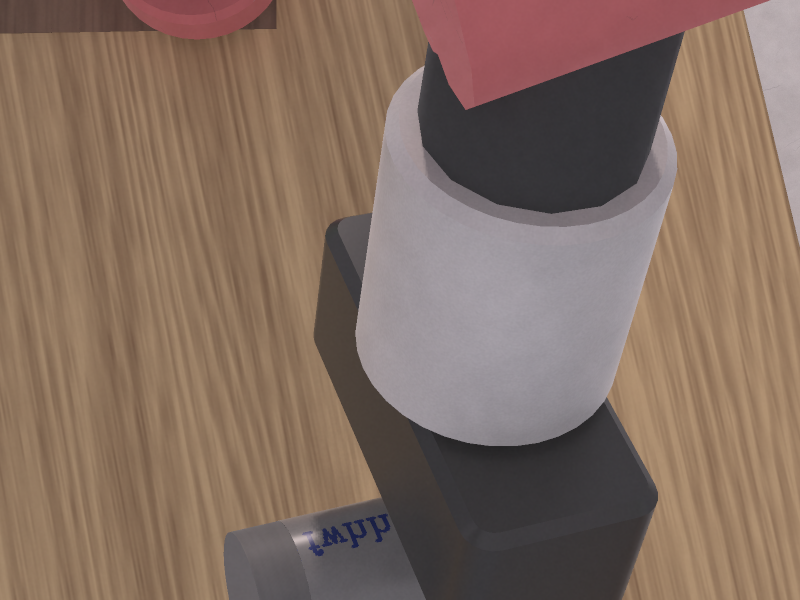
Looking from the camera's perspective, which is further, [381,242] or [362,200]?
[362,200]

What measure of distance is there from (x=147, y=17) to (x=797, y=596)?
452 millimetres

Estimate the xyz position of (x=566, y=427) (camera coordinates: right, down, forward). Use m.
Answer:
(0.043, 0.033, 0.475)

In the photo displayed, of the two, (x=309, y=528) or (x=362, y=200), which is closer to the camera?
(x=309, y=528)

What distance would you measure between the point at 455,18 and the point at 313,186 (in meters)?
0.612

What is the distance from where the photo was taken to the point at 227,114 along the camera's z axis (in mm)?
977

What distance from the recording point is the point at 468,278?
0.430 metres

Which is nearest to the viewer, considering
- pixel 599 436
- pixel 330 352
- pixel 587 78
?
pixel 587 78

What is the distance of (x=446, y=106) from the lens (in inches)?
16.36

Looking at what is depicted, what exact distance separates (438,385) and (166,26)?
0.545 metres

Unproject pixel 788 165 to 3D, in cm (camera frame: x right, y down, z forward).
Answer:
(34.5, -12.0, 162.9)

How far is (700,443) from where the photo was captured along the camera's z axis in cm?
95.4

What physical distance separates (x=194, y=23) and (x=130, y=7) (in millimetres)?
42

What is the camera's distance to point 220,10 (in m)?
0.948

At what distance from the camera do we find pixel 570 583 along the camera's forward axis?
0.482 meters

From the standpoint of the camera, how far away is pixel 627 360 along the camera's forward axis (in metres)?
0.960

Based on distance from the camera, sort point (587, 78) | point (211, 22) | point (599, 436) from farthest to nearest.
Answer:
point (211, 22), point (599, 436), point (587, 78)

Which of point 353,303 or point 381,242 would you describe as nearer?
point 381,242

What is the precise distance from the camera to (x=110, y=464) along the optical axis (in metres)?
0.951

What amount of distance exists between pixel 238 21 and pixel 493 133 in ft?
1.896

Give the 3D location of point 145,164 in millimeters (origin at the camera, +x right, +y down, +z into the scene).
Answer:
(-135, -72, 973)

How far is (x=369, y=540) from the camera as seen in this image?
0.544 meters
